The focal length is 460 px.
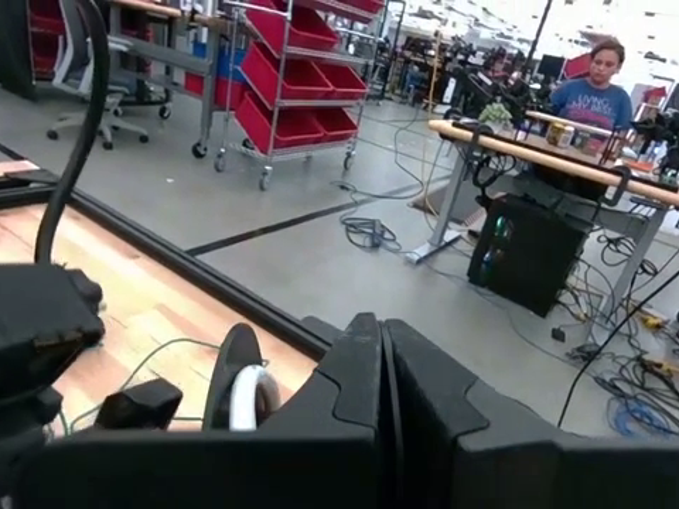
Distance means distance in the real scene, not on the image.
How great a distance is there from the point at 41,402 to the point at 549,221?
2.339 metres

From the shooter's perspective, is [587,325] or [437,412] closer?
[437,412]

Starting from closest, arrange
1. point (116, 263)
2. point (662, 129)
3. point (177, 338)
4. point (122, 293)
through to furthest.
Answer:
point (177, 338) < point (122, 293) < point (116, 263) < point (662, 129)

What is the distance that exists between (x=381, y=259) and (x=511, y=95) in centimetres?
109.1

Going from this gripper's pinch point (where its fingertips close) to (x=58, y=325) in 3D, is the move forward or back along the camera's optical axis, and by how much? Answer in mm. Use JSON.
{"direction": "forward", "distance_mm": 52}

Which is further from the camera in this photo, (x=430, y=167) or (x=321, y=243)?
(x=430, y=167)

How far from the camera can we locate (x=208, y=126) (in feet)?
11.091

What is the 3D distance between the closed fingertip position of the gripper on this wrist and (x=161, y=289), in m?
0.477

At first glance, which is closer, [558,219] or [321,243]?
[558,219]

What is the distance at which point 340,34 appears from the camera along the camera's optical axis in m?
3.255

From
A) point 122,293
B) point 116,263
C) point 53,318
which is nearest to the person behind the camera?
point 53,318

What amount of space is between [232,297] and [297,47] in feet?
9.058

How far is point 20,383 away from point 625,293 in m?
2.666

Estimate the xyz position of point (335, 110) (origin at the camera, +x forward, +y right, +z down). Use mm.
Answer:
(3678, -29, -1154)

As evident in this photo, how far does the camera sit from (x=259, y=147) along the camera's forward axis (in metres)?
3.149

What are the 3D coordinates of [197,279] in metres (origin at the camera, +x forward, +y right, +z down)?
(0.554, -0.173, 0.030)

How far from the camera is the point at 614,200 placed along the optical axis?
1.971 metres

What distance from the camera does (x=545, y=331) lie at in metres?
2.186

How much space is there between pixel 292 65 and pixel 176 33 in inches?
41.50

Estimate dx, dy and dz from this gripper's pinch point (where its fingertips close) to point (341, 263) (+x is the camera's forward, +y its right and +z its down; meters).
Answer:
(2.286, 0.000, 0.029)

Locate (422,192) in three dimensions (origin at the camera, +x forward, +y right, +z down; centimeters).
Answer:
(374.9, 67.7, -50.3)

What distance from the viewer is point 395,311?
2.068m

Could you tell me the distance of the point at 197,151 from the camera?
3.442 metres

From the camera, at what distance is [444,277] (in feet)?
8.178

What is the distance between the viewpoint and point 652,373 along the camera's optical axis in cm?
202.1

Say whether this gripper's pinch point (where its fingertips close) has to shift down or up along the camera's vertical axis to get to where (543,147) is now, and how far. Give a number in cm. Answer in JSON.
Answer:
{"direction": "up", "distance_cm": 52.4}

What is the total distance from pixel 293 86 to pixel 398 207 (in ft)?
3.678
